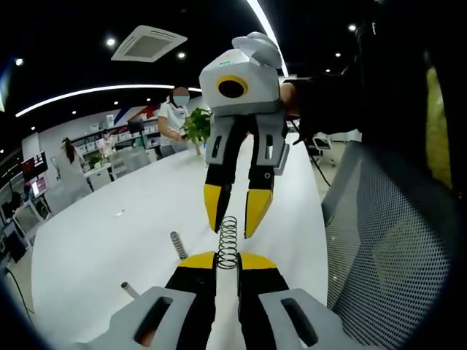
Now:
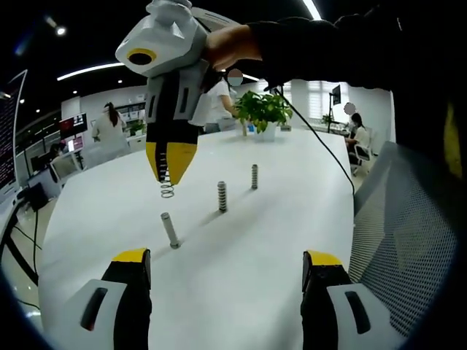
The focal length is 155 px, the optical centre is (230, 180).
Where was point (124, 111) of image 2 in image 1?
[81, 143]
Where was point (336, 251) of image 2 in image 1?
[312, 278]
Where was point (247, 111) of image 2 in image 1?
[197, 129]
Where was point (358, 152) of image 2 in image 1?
[317, 143]
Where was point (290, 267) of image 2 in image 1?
hidden
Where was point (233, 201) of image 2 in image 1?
[194, 243]
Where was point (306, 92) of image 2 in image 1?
hidden
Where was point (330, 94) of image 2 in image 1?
hidden
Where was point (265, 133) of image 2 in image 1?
hidden
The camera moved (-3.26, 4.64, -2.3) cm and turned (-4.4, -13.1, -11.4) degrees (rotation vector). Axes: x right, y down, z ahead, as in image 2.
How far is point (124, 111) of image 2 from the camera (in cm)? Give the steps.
Match in image 1: (81, 143)
Lens distortion: too large to triangulate
Depth ≈ 379.3 cm
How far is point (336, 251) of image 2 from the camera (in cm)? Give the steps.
Match in image 1: (312, 278)
Lens distortion: too large to triangulate
Depth ≈ 17.1 cm
